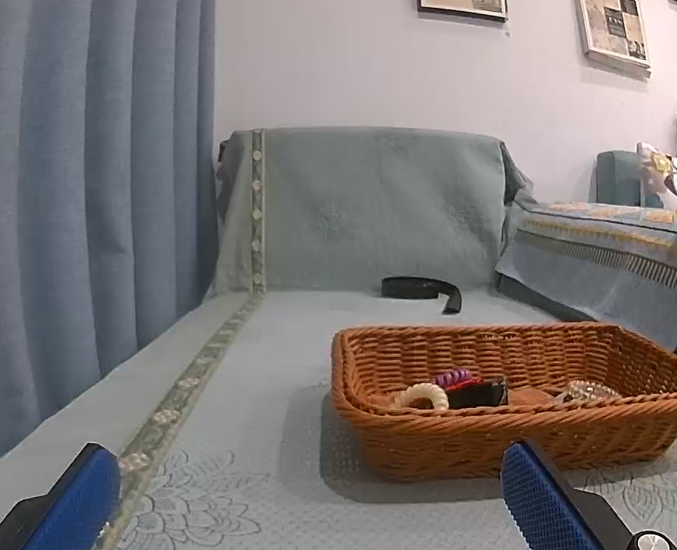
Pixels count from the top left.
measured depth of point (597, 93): 1.417 metres
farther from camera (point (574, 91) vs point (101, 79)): Point (574, 91)
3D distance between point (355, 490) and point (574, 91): 1.584 metres
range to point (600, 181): 1.426 metres
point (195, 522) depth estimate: 0.244 metres
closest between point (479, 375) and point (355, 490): Point (355, 490)
